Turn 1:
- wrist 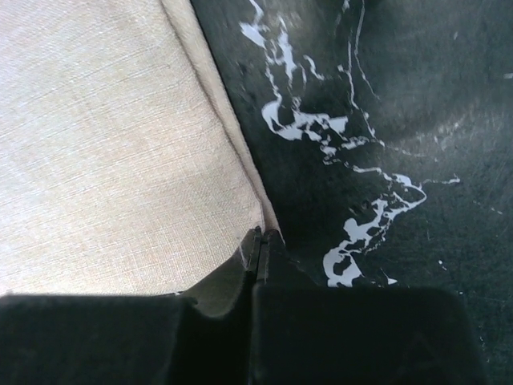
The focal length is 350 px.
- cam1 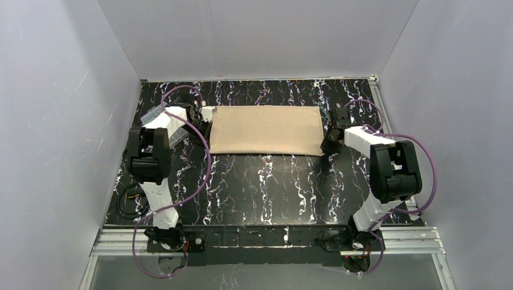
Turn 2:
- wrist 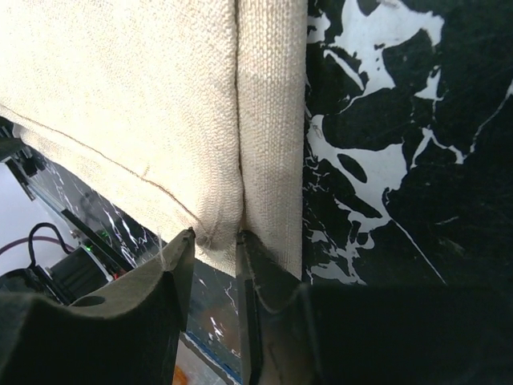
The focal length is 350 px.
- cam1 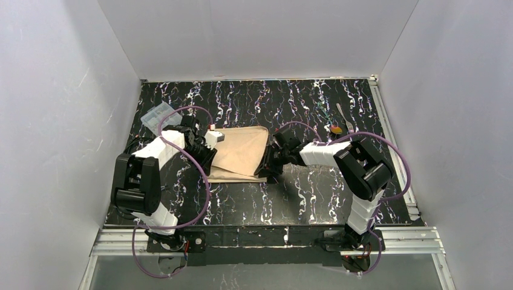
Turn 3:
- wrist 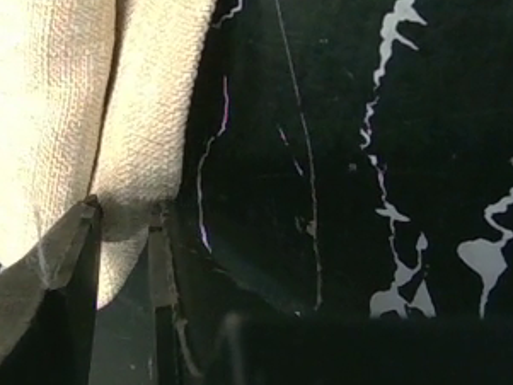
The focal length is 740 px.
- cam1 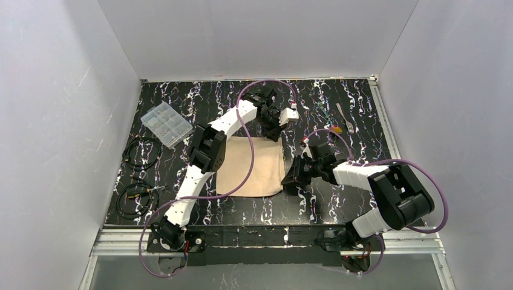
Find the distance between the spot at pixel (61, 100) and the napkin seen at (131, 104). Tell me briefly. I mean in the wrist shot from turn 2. Roughly 0.06 m.
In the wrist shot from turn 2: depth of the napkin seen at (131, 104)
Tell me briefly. Approximately 0.14 m.
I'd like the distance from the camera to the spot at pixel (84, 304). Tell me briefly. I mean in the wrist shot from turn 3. Roughly 0.12 m from the viewpoint.
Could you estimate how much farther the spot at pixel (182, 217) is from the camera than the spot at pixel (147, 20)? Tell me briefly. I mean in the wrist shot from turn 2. About 0.06 m.
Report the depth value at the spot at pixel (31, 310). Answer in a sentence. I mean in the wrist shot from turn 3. Its depth is about 0.09 m.
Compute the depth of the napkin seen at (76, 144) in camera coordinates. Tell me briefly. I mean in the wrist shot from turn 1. Approximately 0.16 m.
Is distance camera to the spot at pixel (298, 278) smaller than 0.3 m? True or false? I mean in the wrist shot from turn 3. True
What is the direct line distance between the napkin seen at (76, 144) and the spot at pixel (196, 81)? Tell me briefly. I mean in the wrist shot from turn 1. roughly 0.06 m
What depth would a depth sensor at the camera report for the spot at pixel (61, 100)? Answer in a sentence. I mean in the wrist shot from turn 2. The depth is 0.17 m.
